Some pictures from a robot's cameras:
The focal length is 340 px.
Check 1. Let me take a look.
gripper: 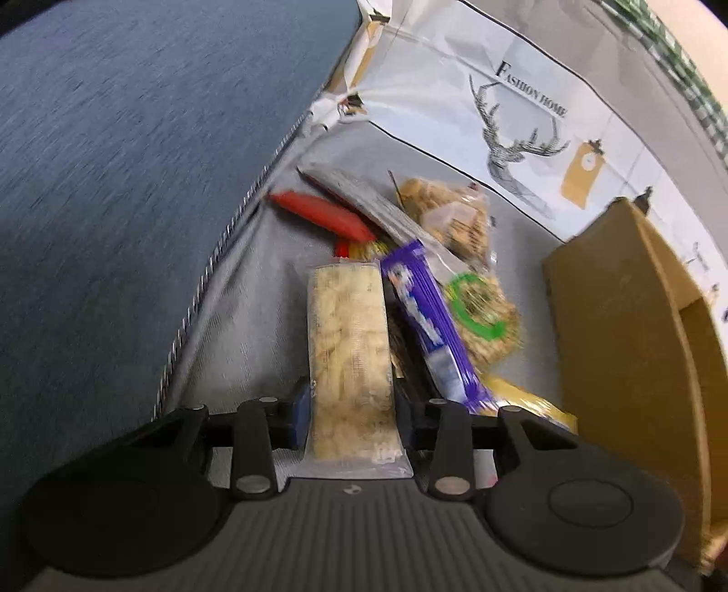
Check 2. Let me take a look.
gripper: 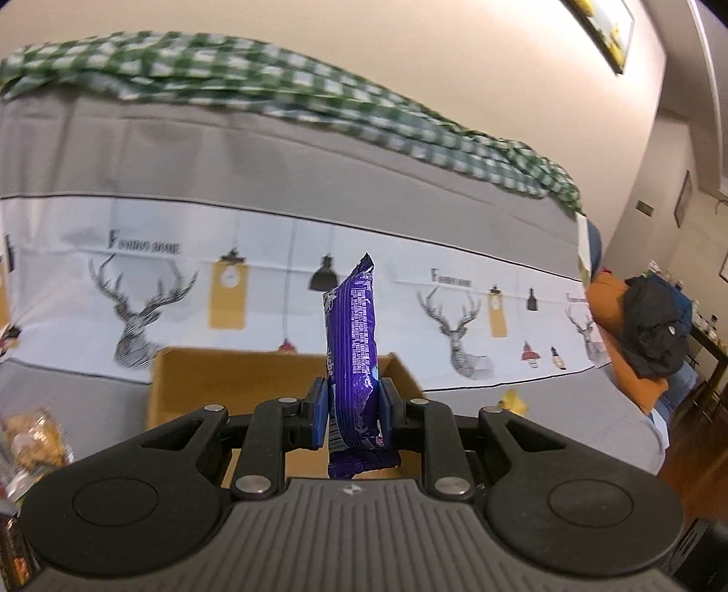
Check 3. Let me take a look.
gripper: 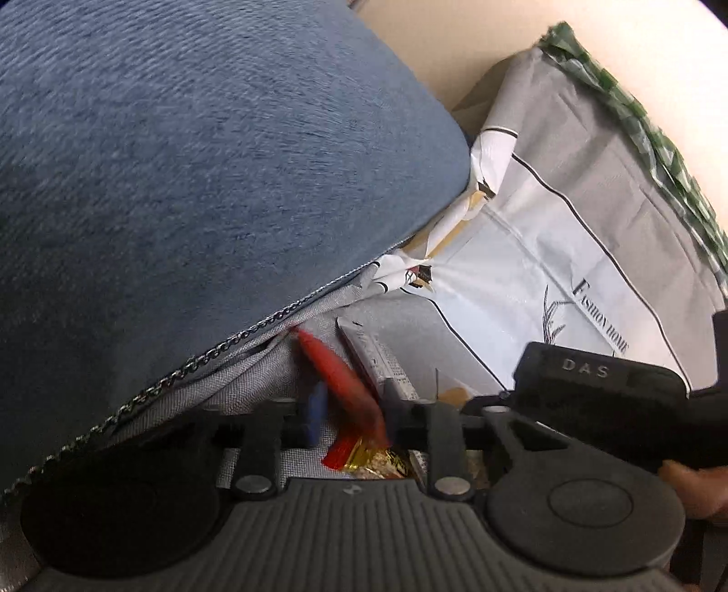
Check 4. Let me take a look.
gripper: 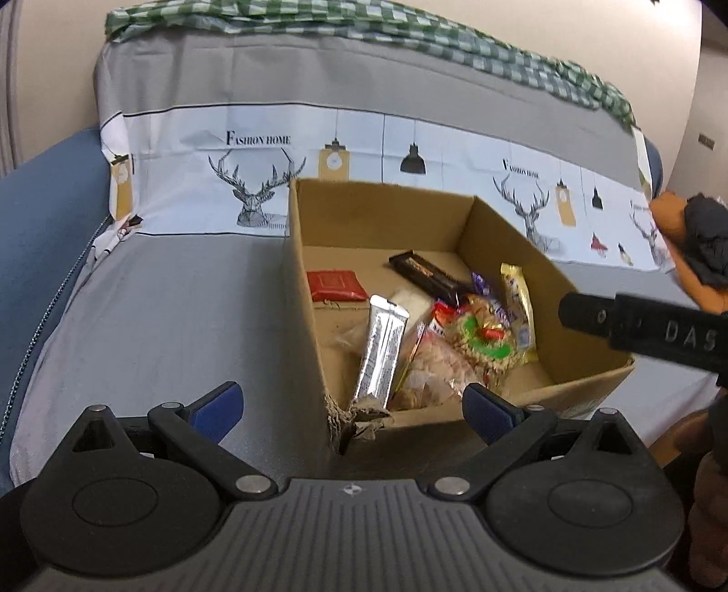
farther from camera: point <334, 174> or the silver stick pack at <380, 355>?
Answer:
Point <334, 174>
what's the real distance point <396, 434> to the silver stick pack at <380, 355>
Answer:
12.5 cm
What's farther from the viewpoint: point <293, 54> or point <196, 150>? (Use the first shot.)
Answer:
Point <293, 54>
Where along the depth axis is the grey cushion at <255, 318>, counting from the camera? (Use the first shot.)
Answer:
18.4 cm
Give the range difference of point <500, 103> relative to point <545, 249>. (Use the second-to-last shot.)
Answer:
-6.9 cm
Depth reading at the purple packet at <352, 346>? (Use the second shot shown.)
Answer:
15.4 cm
